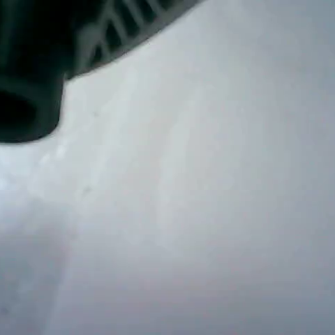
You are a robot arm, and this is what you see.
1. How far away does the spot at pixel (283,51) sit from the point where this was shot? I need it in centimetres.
Around 15.5 cm.
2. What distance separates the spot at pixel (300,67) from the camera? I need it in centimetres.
15.8 cm.
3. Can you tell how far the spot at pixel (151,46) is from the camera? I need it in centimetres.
That's 15.3 cm.
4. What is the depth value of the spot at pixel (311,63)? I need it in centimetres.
I'd estimate 15.7 cm.
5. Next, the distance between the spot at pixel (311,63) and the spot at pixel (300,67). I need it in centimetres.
They're about 0.5 cm apart.
